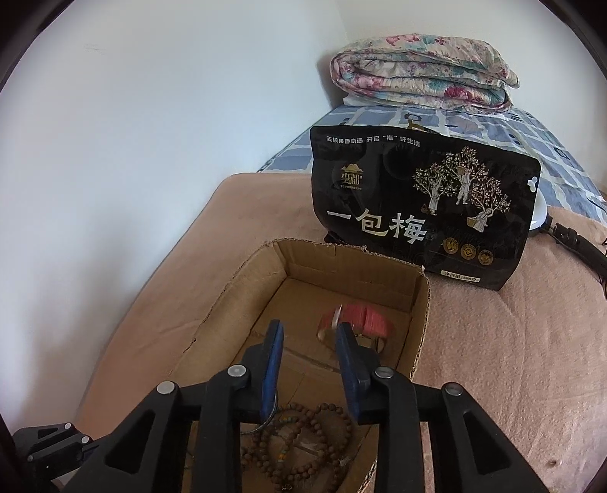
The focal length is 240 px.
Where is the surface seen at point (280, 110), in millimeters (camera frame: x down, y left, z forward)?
(-403, 69, 617)

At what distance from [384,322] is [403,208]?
0.11m

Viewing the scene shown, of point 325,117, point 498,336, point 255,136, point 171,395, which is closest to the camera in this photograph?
point 171,395

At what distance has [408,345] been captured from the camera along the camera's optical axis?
16.7 cm

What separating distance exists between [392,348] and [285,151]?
1.903 ft

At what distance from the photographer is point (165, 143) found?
35.6cm

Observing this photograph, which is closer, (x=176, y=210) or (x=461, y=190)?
(x=461, y=190)

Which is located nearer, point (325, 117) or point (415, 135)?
point (415, 135)

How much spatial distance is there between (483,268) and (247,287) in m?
0.24

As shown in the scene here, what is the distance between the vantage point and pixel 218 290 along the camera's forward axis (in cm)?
30.0

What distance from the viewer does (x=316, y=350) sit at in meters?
0.21

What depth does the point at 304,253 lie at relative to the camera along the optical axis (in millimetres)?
243

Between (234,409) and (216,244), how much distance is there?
33.9 cm

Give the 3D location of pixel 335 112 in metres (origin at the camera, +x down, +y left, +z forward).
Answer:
(-0.533, -0.124, 0.821)

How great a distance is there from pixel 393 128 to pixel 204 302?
0.981 feet

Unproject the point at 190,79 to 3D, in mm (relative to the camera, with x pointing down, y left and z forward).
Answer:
(-347, 229, 353)

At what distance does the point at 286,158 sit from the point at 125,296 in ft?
1.59

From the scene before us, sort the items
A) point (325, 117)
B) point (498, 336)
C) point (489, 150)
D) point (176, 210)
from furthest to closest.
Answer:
point (325, 117) > point (176, 210) > point (498, 336) > point (489, 150)

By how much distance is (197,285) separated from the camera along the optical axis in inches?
12.48

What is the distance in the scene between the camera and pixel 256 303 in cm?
24.6

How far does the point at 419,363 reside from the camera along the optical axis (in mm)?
176

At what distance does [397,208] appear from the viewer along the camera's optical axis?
0.22 metres

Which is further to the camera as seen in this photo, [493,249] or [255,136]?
[255,136]
